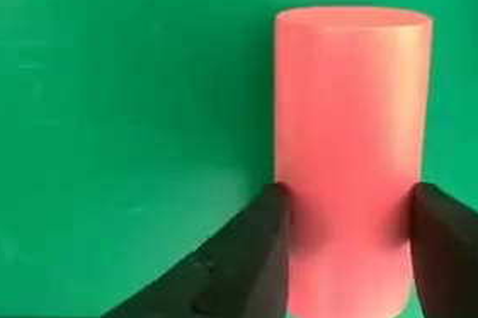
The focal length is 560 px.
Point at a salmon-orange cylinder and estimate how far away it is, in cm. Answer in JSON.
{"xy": [352, 50], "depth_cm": 8.6}
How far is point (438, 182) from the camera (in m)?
0.11
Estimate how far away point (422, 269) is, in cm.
9.5
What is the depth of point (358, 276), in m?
0.10
